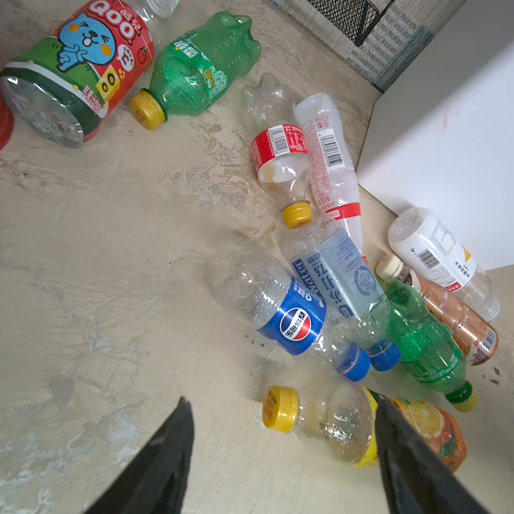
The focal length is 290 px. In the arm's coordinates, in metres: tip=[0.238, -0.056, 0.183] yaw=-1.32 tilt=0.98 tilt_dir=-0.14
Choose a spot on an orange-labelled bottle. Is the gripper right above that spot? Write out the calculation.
Orange-labelled bottle: at (338, 422)
Where the gripper would land: (184, 395)
Offset right in the picture ≈ 0.117 m
Offset up in the picture ≈ -0.021 m
Picture right, in the arm's axes = (cos(yaw), sin(yaw)) = (cos(-1.32), sin(-1.32)) = (0.248, -0.969)
Picture up, in the arm's axes = (-sin(yaw), cos(yaw)) = (0.969, 0.248)
Move = offset right · picture right + offset up · picture up = 0.117 · (0.248, -0.969) + (-0.021) · (0.969, 0.248) = (0.009, -0.119) m
Target = tip + move = (0.238, -0.056) + (0.009, -0.119) = (0.247, -0.175) m
Length of the move = √(0.009² + (-0.119)²) = 0.119 m
Lined up (within 0.02 m)? 0.119 ≥ 0.02, so no
